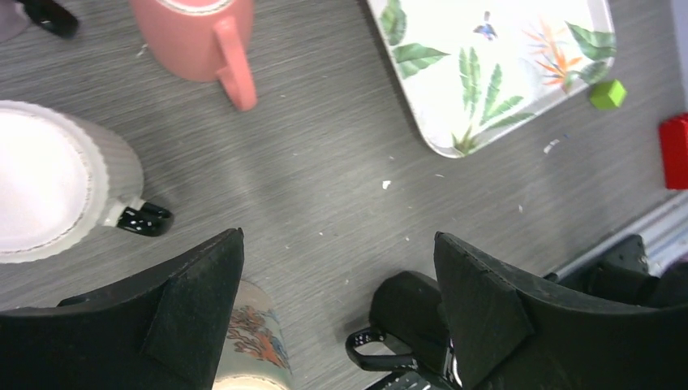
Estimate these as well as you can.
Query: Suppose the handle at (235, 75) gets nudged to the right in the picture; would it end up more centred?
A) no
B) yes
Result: B) yes
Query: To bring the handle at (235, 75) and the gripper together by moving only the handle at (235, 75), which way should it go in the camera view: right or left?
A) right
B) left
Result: A) right
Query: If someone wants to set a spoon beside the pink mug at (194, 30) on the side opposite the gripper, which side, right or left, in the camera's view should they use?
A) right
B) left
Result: B) left
